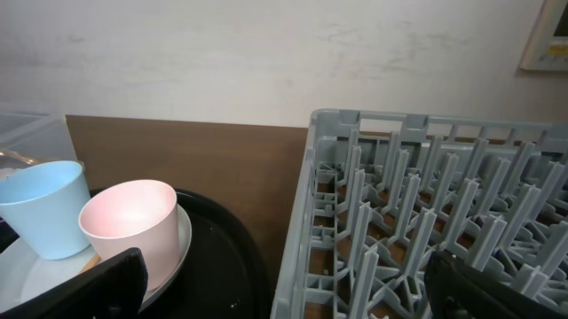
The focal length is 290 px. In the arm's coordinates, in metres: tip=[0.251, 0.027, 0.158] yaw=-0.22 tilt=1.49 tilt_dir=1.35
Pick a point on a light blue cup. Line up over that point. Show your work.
Light blue cup: at (40, 199)
Spot straight below the gripper: below the image
Error right in the image: about -0.213 m
Error up in the image: about 0.134 m
Image right, in the arm's axes = (cos(yaw), sin(yaw)) = (cos(-0.22), sin(-0.22)) = (0.976, -0.218)
Image up, in the arm's axes = (-sin(yaw), cos(yaw)) = (0.218, 0.976)
Move = error right * image right + error up * image up = -0.213 * (0.976, -0.218) + 0.134 * (0.218, 0.976) = (-0.179, 0.177) m
Target = tip + move = (0.251, 0.027) + (-0.179, 0.177) = (0.072, 0.204) m
Length of the move = sqrt((-0.179)^2 + 0.177^2) = 0.252 m
Already lined up (within 0.02 m)? 0.252 >= 0.02, so no
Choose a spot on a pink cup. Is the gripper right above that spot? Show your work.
Pink cup: at (129, 215)
Spot straight below the gripper: below the image
Error right in the image: about -0.147 m
Error up in the image: about 0.146 m
Image right, in the arm's axes = (cos(yaw), sin(yaw)) = (cos(-0.22), sin(-0.22)) = (0.976, -0.218)
Image up, in the arm's axes = (-sin(yaw), cos(yaw)) = (0.218, 0.976)
Move = error right * image right + error up * image up = -0.147 * (0.976, -0.218) + 0.146 * (0.218, 0.976) = (-0.112, 0.175) m
Target = tip + move = (0.251, 0.027) + (-0.112, 0.175) = (0.139, 0.202) m
Length of the move = sqrt((-0.112)^2 + 0.175^2) = 0.208 m
Lined up (within 0.02 m)? 0.208 >= 0.02, so no
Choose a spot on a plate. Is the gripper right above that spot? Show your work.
Plate: at (32, 274)
Spot straight below the gripper: below the image
Error right in the image: about -0.250 m
Error up in the image: about 0.125 m
Image right, in the arm's axes = (cos(yaw), sin(yaw)) = (cos(-0.22), sin(-0.22)) = (0.976, -0.218)
Image up, in the arm's axes = (-sin(yaw), cos(yaw)) = (0.218, 0.976)
Move = error right * image right + error up * image up = -0.250 * (0.976, -0.218) + 0.125 * (0.218, 0.976) = (-0.217, 0.176) m
Target = tip + move = (0.251, 0.027) + (-0.217, 0.176) = (0.034, 0.203) m
Length of the move = sqrt((-0.217)^2 + 0.176^2) = 0.279 m
Lined up (within 0.02 m)? 0.279 >= 0.02, so no
